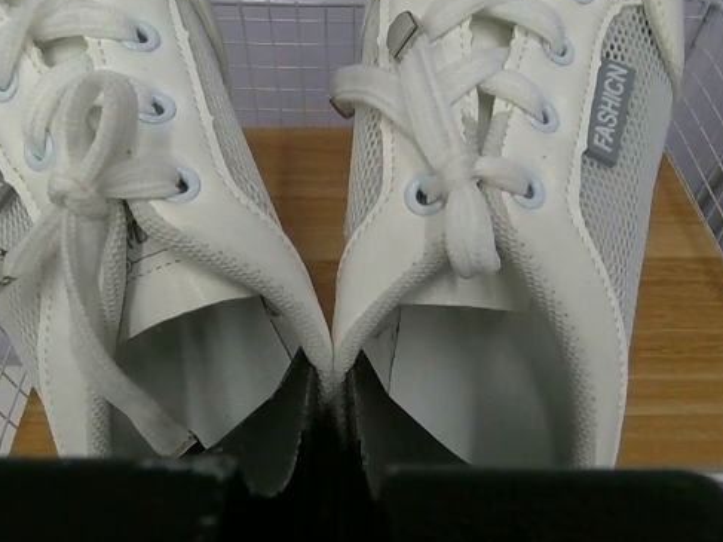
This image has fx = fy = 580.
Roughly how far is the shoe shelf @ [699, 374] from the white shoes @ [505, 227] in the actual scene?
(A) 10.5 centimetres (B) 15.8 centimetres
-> B
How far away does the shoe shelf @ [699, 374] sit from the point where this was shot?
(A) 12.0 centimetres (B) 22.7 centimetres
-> B
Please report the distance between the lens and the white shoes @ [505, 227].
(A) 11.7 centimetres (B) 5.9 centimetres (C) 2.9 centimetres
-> A
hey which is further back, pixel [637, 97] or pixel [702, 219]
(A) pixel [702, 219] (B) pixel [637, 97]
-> A
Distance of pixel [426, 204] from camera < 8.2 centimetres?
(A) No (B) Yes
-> A
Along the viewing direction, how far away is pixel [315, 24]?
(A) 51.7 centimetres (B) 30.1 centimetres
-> B
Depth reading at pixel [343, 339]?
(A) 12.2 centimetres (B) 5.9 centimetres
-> A
